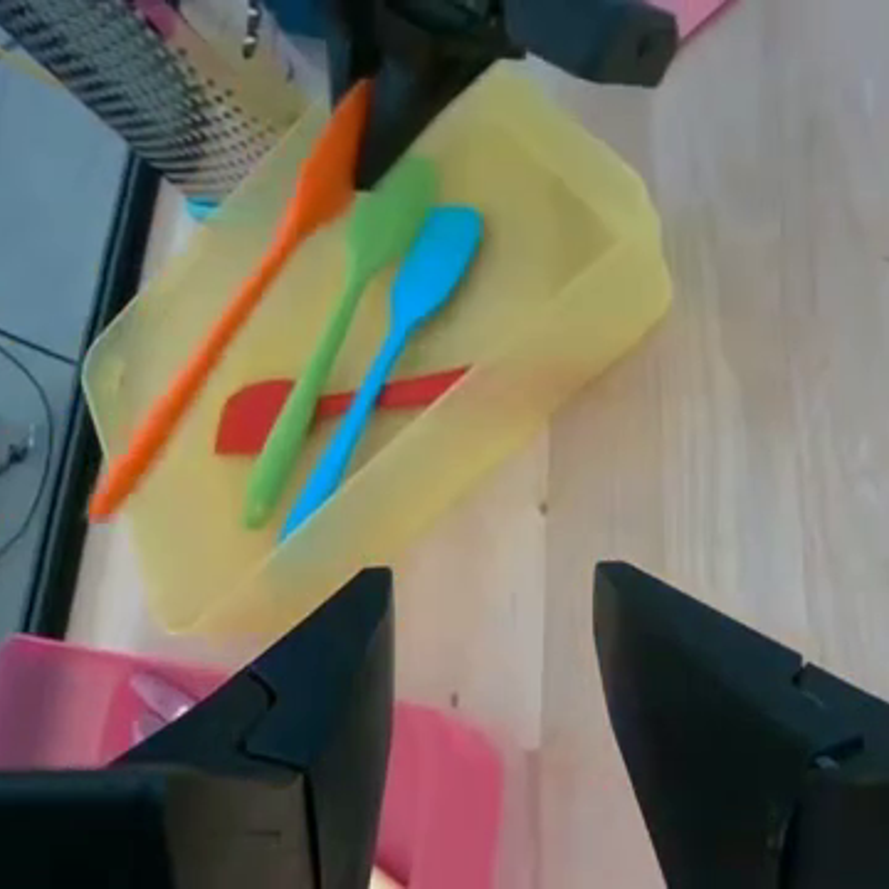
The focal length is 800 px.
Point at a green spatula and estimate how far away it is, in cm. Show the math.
Position in the image: (386, 221)
Edges: (250, 476), (415, 159)
Size in pixels = √((415 − 250)² + (476 − 159)²) = 357 px
True size ≈ 17.6 cm
Distance from the camera = focal length × true size / size in pixels = 800 × 17.6 / 357 = 39.4 cm
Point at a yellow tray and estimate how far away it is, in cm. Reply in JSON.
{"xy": [571, 186], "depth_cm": 36.3}
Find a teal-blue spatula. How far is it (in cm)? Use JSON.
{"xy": [445, 245], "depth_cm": 38.4}
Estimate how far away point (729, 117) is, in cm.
33.2
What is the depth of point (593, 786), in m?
0.279
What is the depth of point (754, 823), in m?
0.066
